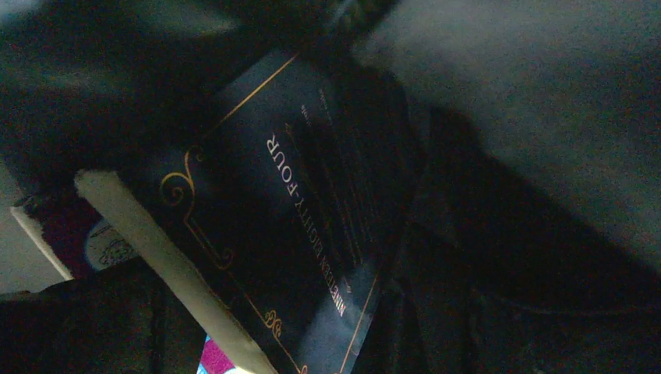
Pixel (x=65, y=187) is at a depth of 11.7 cm.
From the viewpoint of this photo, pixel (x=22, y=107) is 10.9 cm away.
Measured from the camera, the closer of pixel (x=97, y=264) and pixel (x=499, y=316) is pixel (x=499, y=316).
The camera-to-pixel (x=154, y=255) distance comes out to 7.9 cm.
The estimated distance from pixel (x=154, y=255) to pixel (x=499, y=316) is 7.8 cm.
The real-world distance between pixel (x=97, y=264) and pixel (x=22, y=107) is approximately 5.8 cm.
